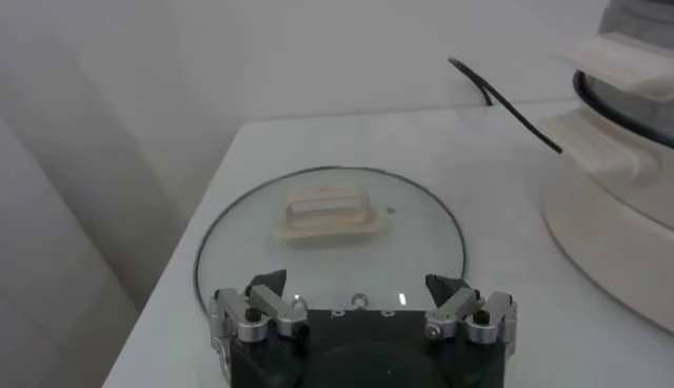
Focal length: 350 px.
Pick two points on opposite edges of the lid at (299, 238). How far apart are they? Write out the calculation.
Physical span: about 28.1 cm
Opposite edges: (204, 238), (462, 238)
Span in pixels = 462 - 204 = 258 px
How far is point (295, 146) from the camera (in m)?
0.55
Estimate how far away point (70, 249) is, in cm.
57.6
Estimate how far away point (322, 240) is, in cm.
36.7
